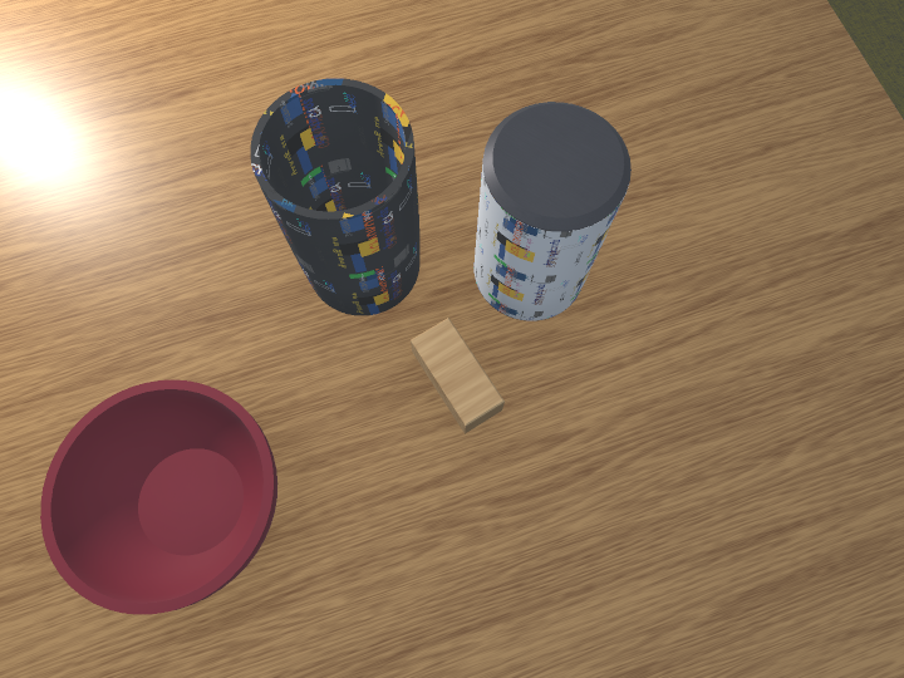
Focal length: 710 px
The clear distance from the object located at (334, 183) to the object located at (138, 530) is 8cm.
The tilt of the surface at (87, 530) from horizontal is 66°.
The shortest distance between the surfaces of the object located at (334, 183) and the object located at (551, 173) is 3cm.
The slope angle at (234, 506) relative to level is 0°.
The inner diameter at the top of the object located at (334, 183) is 6cm.
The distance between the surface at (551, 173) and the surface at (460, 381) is 13cm.
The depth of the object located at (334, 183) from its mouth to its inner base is 12cm.
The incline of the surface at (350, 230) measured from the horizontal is 90°.
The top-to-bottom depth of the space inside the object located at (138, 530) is 5cm.
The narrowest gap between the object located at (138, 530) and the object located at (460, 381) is 9cm.
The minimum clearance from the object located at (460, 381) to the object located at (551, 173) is 3cm.
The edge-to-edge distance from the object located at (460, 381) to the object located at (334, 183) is 3cm.
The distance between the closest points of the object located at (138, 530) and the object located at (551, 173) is 14cm.
